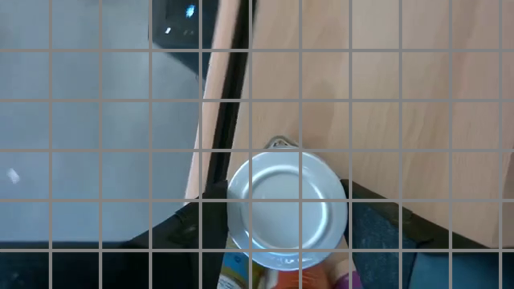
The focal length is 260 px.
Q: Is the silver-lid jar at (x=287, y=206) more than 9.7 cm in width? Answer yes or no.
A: no
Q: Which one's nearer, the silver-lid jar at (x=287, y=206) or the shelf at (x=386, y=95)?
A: silver-lid jar
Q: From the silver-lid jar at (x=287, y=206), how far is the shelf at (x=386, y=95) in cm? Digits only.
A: 14.1
